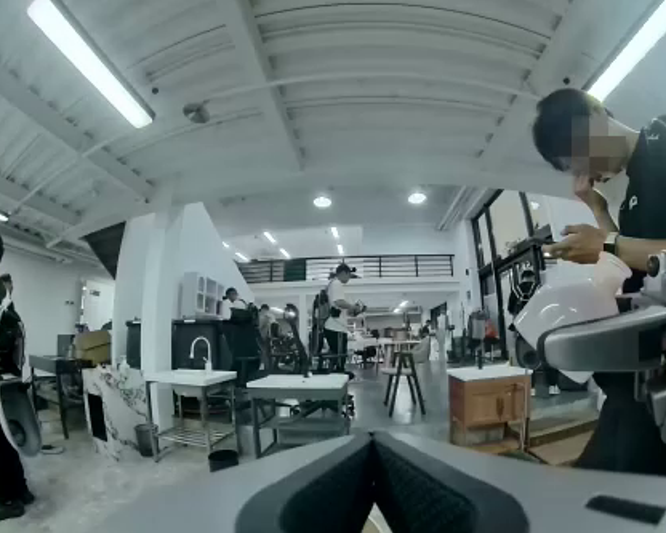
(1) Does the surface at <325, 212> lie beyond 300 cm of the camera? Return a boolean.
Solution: True
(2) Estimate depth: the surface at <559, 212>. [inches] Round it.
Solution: 112 in
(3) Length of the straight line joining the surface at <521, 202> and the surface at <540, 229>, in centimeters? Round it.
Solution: 98 cm
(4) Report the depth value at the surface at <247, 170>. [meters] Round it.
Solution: 2.42 m
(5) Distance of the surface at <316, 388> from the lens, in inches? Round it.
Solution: 58 in
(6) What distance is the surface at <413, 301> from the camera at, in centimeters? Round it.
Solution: 628 cm
